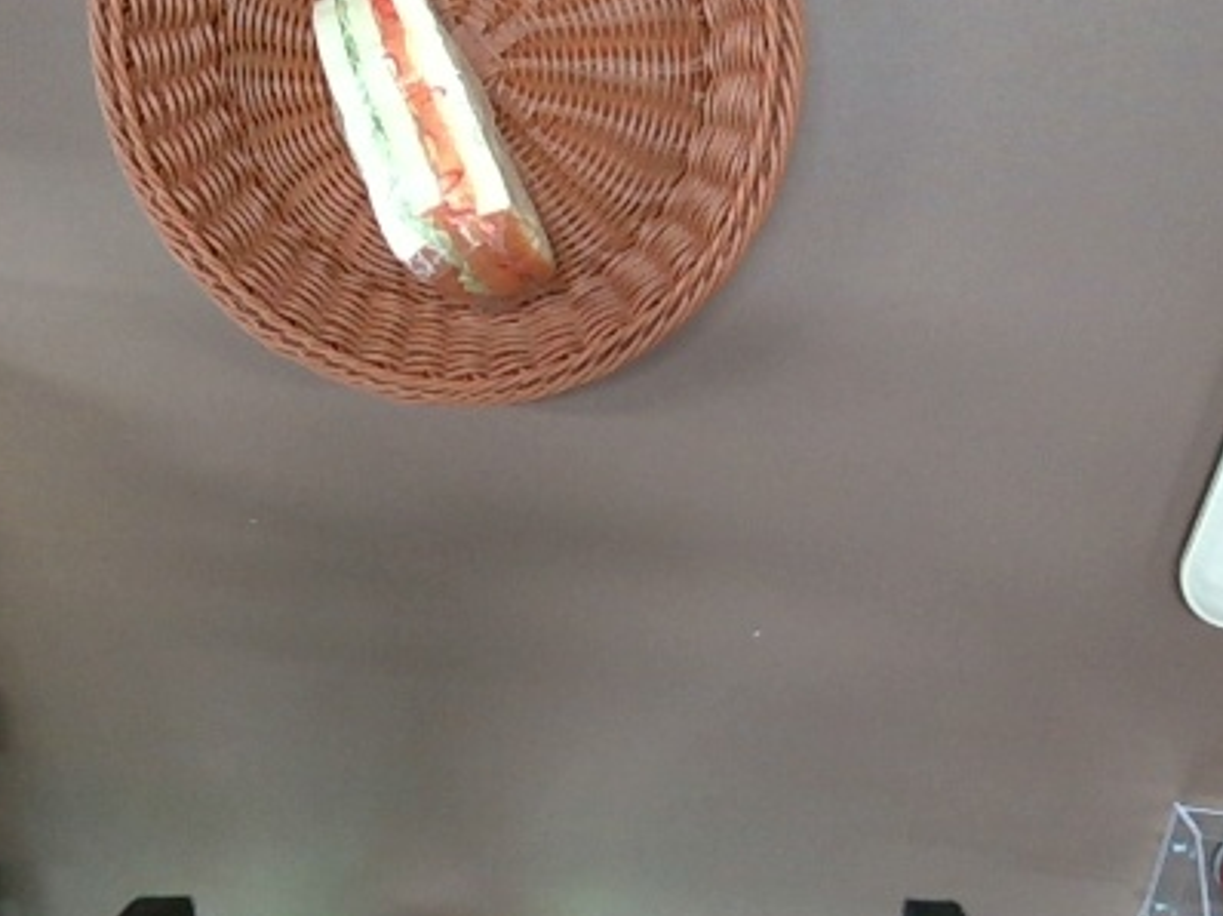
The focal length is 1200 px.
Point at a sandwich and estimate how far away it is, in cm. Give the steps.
Pixel: (444, 189)
Edges: (358, 163), (488, 107)
Apparent size = √((488 − 358)² + (163 − 107)²) = 142 px
Real size ≈ 5.6 cm
Depth = focal length × real size ÷ apparent size = 1200 × 5.6 ÷ 142 = 47.3 cm
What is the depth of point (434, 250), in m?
0.451
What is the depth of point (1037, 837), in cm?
69.3
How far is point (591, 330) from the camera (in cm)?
55.2
